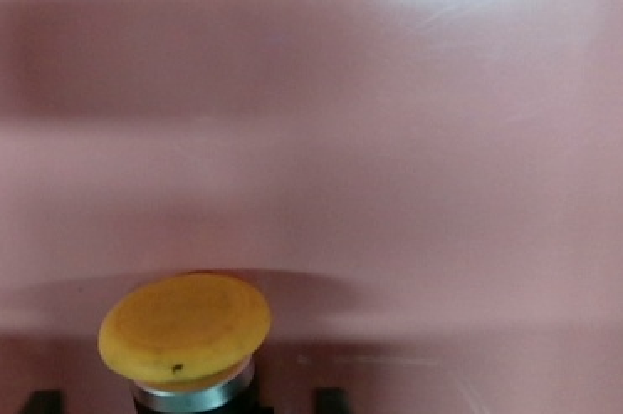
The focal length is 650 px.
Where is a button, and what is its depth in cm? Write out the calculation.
Pixel: (188, 327)
Opposite edges: (97, 338), (271, 325)
Size in pixels = sqrt((271 - 97)**2 + (338 - 325)**2) = 174 px
True size ~ 4.1 cm
Depth = focal length * true size / size in pixels = 650 * 4.1 / 174 = 15.3 cm
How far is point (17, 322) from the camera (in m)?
0.176
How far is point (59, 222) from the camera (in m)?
0.166
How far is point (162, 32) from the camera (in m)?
0.150
